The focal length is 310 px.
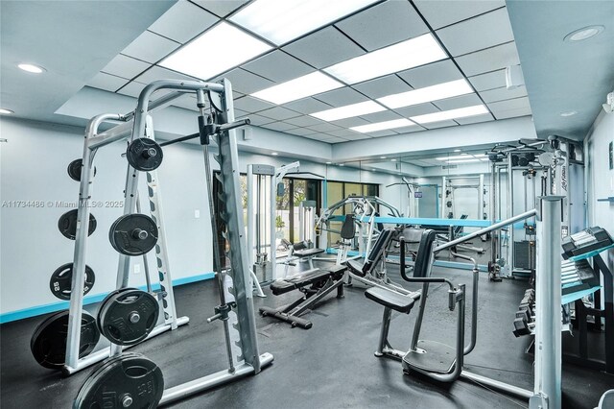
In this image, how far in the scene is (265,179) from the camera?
5973 millimetres

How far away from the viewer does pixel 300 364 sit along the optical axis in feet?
8.00

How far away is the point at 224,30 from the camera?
8.19ft

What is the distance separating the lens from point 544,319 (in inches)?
63.3

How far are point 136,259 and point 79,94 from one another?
7.31 feet

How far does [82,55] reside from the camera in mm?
2053

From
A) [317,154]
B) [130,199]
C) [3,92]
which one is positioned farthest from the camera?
[317,154]

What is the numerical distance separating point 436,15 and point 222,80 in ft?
5.47

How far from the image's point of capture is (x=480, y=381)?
2129mm

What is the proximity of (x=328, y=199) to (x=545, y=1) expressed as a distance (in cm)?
677

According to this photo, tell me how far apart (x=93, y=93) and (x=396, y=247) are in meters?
5.90

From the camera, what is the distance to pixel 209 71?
10.7 ft

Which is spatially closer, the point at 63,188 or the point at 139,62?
the point at 139,62

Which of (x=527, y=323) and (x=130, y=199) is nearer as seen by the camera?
(x=130, y=199)

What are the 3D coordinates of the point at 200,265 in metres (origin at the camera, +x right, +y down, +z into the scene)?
(-1.83, 1.04, 5.30)

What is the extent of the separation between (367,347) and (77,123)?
4166mm

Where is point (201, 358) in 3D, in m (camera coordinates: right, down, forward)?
(-0.87, 1.27, 2.56)

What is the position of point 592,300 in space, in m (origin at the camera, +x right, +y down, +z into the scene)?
(3.05, 1.02, 3.31)

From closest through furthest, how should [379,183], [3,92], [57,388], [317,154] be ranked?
[57,388]
[3,92]
[317,154]
[379,183]

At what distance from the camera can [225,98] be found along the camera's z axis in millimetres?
2209

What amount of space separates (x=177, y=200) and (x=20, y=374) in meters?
2.98

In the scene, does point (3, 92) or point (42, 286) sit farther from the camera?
point (42, 286)

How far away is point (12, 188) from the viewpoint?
3.48 m
